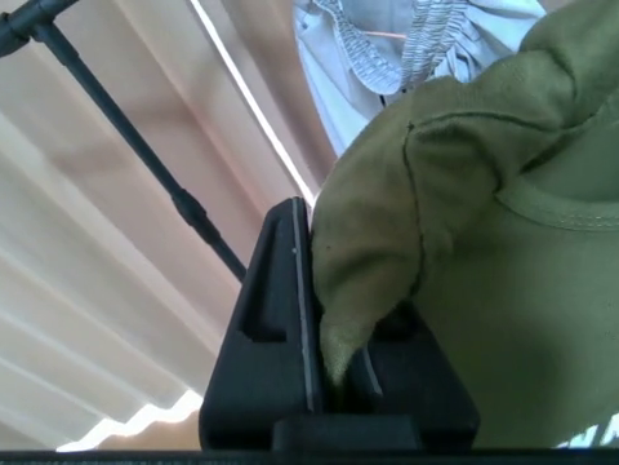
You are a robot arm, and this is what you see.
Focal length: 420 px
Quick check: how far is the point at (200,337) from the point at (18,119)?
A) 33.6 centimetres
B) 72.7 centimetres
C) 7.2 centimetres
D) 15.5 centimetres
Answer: B)
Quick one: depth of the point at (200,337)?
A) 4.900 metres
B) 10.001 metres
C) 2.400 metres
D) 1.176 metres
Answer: D)
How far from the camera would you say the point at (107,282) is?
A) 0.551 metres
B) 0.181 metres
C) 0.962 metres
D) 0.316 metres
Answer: C)
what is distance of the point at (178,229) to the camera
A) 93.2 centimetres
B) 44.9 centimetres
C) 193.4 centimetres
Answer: A)
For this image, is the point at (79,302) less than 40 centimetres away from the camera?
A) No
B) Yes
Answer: A)
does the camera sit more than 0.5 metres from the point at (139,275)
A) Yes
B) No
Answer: A)
